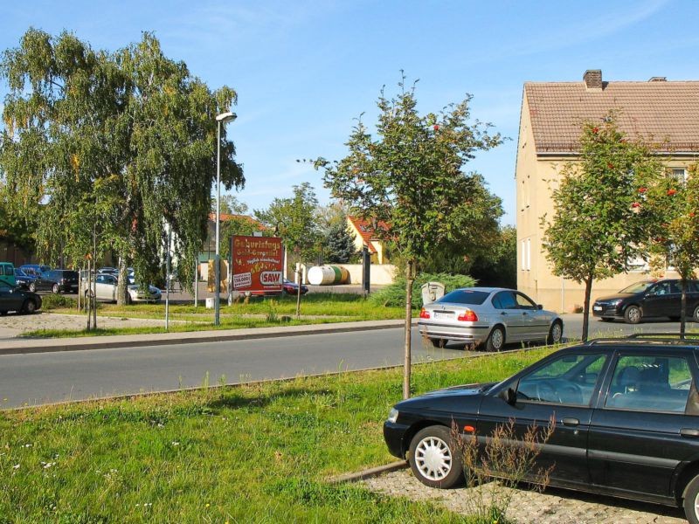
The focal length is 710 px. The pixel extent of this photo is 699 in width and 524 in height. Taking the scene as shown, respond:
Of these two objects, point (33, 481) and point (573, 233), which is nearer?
point (33, 481)

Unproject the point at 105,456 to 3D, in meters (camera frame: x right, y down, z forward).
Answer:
(-2.20, 1.75, 6.41)

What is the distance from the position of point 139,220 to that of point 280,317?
10.6 metres

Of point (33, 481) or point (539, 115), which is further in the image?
point (539, 115)

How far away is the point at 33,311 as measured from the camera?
2883 cm

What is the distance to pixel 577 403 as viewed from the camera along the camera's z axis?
5.57 m

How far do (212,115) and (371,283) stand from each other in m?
41.0

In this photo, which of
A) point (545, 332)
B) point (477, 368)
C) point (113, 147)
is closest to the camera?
point (477, 368)

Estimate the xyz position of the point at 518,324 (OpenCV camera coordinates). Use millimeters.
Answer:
(4158, 1536, 17469)

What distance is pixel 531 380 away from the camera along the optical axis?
5.90m

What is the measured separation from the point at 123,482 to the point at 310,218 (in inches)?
1076

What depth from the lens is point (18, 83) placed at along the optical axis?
30922mm

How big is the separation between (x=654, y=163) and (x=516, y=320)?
18.4 feet

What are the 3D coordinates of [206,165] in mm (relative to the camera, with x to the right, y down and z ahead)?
(-6517, -4405, 32406)

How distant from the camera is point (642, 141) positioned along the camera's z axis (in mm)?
14750

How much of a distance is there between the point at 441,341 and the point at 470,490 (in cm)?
1252

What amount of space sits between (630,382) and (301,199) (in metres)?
27.4

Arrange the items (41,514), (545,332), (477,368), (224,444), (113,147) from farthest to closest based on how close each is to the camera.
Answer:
1. (113,147)
2. (545,332)
3. (477,368)
4. (224,444)
5. (41,514)

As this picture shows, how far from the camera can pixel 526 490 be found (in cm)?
593

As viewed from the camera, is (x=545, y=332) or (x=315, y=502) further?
(x=545, y=332)

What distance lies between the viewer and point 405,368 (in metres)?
8.82

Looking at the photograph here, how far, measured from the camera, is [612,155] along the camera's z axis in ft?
41.9

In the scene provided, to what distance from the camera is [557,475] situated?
18.0ft
